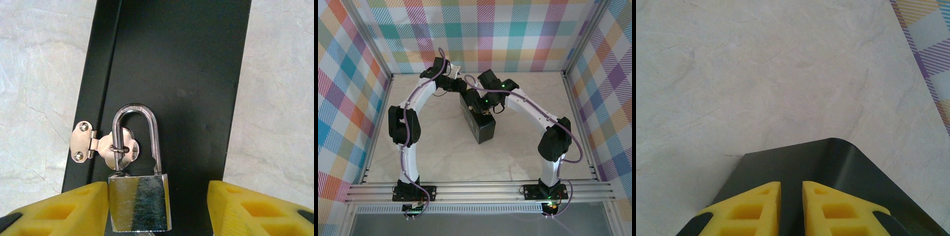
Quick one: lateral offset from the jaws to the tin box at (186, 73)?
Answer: right by 0.6 inches
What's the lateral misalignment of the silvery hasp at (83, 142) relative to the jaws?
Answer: left by 1.6 inches
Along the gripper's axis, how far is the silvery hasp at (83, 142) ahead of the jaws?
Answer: about 0.8 inches
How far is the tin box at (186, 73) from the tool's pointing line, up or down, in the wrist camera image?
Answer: up by 1.9 inches
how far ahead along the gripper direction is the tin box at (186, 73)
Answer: about 1.6 inches
